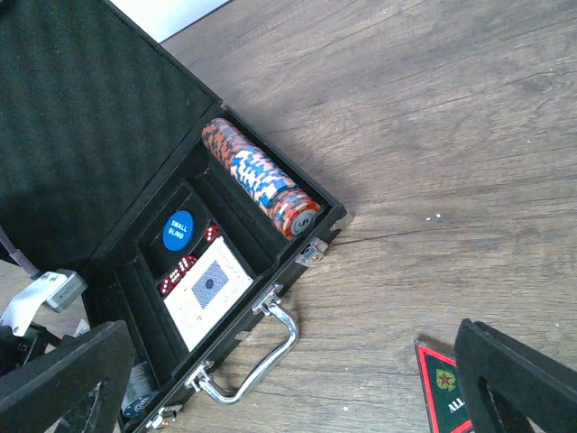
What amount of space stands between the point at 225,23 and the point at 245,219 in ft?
1.10

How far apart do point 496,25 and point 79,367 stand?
1.224 feet

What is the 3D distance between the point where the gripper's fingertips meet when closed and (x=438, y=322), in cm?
19.1

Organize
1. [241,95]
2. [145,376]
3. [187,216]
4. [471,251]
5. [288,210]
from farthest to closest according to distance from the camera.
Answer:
[241,95] > [187,216] > [145,376] > [288,210] > [471,251]

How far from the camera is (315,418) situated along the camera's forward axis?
10.68 inches

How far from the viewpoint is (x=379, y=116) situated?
330 mm

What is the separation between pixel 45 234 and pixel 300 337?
1.072 ft

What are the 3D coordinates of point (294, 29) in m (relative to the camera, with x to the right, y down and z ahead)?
(0.010, -0.235, 0.438)

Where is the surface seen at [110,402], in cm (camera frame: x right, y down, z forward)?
(-4.3, 4.6, 8.5)

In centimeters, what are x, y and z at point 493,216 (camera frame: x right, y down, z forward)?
(15.0, 0.0, 25.2)

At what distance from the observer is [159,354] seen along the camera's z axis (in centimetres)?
35.5

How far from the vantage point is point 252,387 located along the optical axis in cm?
30.0

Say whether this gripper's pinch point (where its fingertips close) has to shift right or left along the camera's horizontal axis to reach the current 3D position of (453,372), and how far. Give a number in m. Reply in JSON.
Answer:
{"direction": "right", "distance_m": 0.105}

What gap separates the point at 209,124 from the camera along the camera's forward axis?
0.39 meters

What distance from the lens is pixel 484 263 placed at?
245 millimetres

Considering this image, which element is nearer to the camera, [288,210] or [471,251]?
[471,251]

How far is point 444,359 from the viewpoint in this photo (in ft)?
0.75

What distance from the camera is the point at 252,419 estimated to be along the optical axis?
11.71 inches

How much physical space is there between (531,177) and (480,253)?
0.07 m

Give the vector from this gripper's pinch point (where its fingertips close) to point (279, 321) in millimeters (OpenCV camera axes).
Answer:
(-8, 59, 219)

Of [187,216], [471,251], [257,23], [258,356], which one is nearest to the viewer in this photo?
[471,251]

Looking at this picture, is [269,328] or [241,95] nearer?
[269,328]

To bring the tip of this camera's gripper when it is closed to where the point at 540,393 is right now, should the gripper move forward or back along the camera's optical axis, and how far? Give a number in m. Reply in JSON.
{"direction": "back", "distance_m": 0.032}

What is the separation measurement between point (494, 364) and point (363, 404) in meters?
0.21

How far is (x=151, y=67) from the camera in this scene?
1.228 feet

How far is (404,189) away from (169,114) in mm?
273

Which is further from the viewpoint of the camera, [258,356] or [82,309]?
[82,309]
